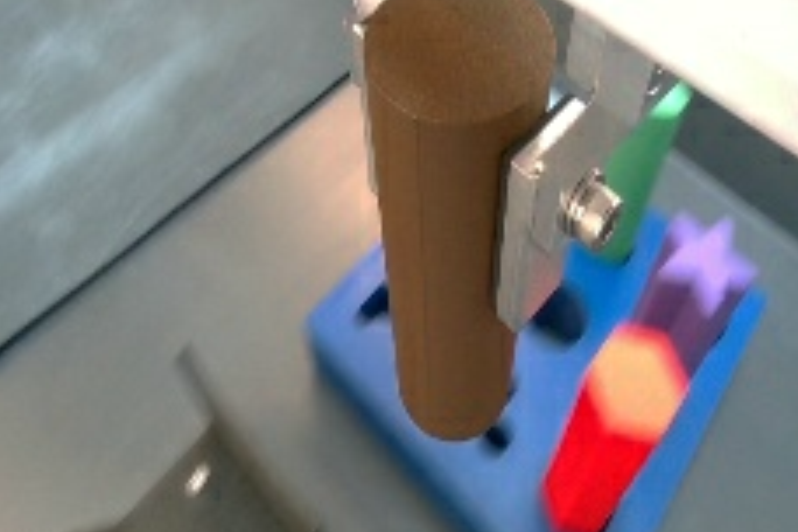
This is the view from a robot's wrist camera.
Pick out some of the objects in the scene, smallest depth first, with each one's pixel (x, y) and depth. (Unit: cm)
purple star peg: [698, 281], 25.7 cm
green peg: [631, 169], 33.5 cm

